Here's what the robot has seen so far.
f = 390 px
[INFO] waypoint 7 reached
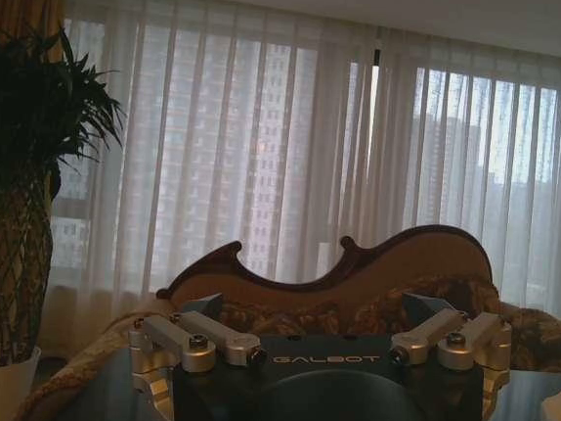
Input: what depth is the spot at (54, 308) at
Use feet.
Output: 7.9 ft
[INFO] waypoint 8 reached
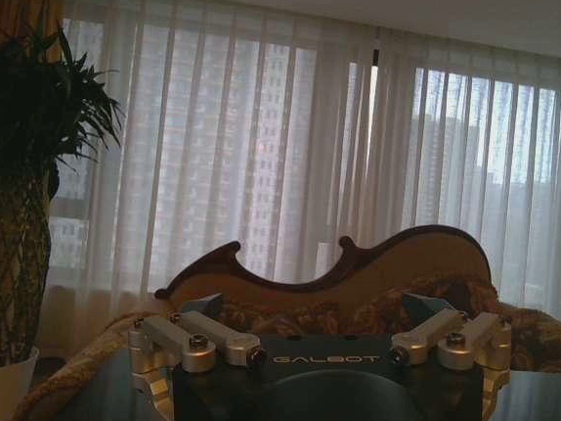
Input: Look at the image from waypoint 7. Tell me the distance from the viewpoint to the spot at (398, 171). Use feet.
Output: 8.5 ft
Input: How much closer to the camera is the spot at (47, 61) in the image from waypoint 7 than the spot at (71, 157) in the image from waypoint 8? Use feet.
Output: 2.5 ft
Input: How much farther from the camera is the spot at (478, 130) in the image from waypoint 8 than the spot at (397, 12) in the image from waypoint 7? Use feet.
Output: 1.6 ft
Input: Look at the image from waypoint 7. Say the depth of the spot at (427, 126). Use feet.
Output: 8.6 ft
